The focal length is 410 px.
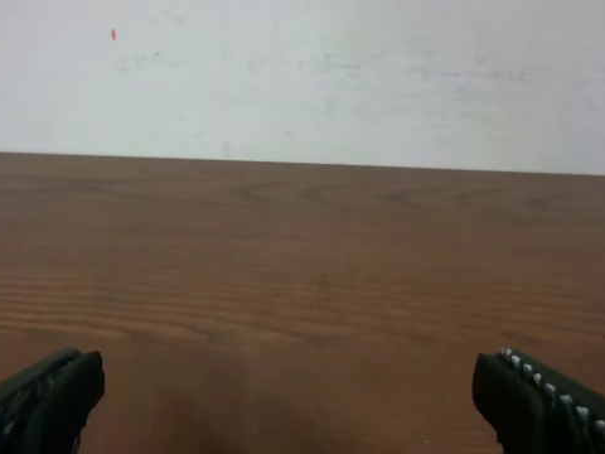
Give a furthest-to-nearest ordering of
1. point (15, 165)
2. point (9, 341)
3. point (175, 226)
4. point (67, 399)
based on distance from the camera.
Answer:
point (15, 165) → point (175, 226) → point (9, 341) → point (67, 399)

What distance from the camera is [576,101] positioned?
23.31 inches

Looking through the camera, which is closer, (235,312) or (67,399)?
(67,399)

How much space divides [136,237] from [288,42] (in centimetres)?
31.5

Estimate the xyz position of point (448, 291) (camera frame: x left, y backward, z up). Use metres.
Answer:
(-0.135, -0.384, -0.060)

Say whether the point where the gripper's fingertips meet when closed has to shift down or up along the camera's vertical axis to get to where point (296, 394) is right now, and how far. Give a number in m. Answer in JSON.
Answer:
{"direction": "down", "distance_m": 0.081}

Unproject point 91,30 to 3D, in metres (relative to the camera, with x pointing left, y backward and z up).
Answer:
(0.272, -0.516, 0.252)

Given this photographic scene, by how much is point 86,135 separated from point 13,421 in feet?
1.991

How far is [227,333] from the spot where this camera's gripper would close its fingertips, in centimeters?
24.0

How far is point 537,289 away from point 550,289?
0.043 feet

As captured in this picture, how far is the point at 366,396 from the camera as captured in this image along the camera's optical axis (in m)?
0.283

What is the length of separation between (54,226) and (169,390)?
0.863 feet

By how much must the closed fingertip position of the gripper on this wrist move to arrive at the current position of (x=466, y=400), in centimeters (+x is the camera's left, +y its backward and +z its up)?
(-11.7, -19.0, -8.6)

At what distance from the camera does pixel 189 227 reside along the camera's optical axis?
1.471 feet

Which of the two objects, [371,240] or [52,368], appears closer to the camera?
[52,368]

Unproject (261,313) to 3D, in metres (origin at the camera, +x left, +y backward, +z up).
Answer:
(0.035, -0.344, -0.073)

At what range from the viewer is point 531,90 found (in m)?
0.581

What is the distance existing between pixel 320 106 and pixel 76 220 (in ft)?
1.135

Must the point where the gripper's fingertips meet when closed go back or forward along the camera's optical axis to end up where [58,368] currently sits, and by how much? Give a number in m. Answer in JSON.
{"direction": "back", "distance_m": 0.018}

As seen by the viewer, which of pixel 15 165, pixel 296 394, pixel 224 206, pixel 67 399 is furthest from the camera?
pixel 15 165

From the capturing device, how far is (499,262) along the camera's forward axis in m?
0.430

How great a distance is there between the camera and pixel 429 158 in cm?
62.4

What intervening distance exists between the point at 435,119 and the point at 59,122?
538mm

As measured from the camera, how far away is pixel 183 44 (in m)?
0.529

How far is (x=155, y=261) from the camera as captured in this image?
15.51 inches

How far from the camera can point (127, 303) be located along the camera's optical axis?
13.55 inches
